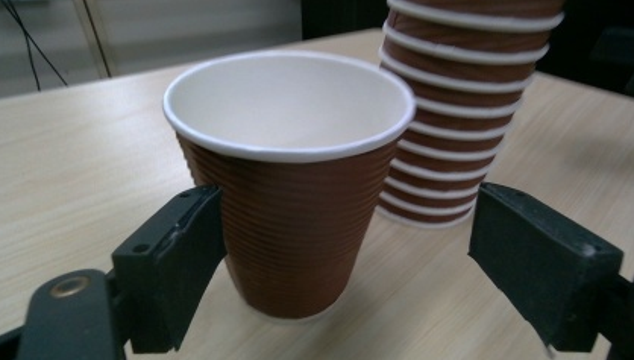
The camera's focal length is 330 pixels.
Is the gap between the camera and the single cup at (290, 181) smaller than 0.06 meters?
no

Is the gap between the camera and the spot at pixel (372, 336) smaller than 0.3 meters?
yes

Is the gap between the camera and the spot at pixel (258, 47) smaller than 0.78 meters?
no

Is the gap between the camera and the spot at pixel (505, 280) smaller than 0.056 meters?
no

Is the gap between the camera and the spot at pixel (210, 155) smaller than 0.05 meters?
no

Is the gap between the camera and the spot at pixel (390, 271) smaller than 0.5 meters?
yes

